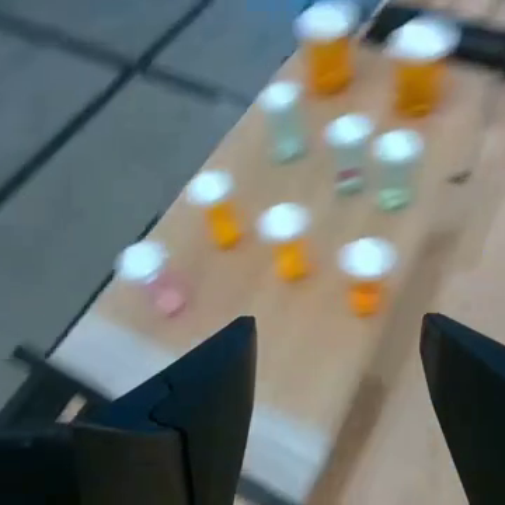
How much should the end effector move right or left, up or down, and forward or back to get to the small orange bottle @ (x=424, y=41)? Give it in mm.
Right 89 millimeters, up 93 millimeters and forward 294 millimeters.
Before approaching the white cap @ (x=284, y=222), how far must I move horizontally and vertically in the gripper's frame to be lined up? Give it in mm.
Left 19 millimeters and down 21 millimeters.
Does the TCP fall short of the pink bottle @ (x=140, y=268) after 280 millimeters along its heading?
No.
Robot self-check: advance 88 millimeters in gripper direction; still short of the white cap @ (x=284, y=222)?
Yes.
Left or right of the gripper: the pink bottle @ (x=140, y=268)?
Left.
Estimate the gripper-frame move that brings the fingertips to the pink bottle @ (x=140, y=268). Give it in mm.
Left 107 millimeters, down 47 millimeters and forward 164 millimeters.
